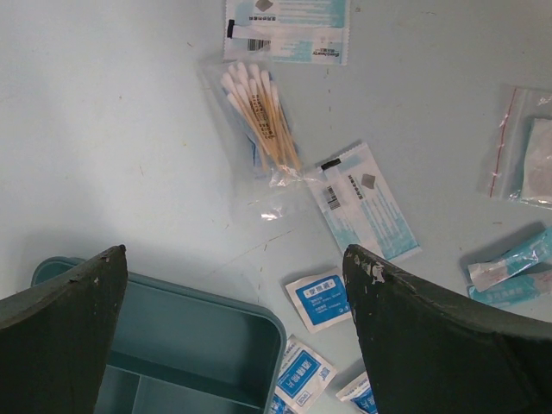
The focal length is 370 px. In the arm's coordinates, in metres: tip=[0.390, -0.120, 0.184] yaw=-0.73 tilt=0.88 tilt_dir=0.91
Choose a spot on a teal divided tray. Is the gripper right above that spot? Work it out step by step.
Teal divided tray: pixel (195, 358)
Where the gripper would land: (252, 231)
Offset right in the picture ≈ -0.051 m
Offset up in the picture ≈ -0.111 m
Picture right, in the arm's axes = (cos(yaw), sin(yaw)) = (cos(-0.73), sin(-0.73)) = (0.745, -0.667)
Picture up, in the arm's axes = (-sin(yaw), cos(yaw)) = (0.667, 0.745)
Move = offset right × picture right + offset up × picture up = -0.051 × (0.745, -0.667) + (-0.111) × (0.667, 0.745) = (-0.112, -0.049) m
New position = tip + move = (0.390, -0.120) + (-0.112, -0.049) = (0.278, -0.169) m
Length of the move = √((-0.112)² + (-0.049)²) = 0.122 m
Lined up (within 0.02 m)? 0.122 ≥ 0.02, so no
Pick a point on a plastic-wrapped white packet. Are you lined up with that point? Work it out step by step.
Plastic-wrapped white packet: pixel (316, 292)
Where the gripper would land: (252, 231)
Offset right in the picture ≈ 0.054 m
Offset up in the picture ≈ -0.053 m
Picture right, in the arm's axes = (cos(yaw), sin(yaw)) = (cos(-0.73), sin(-0.73)) = (0.745, -0.667)
Picture up, in the arm's axes = (-sin(yaw), cos(yaw)) = (0.667, 0.745)
Move = offset right × picture right + offset up × picture up = 0.054 × (0.745, -0.667) + (-0.053) × (0.667, 0.745) = (0.005, -0.076) m
New position = tip + move = (0.390, -0.120) + (0.005, -0.076) = (0.395, -0.196) m
Length of the move = √(0.005² + (-0.076)²) = 0.076 m
Lined up (within 0.02 m)? 0.076 ≥ 0.02, so no
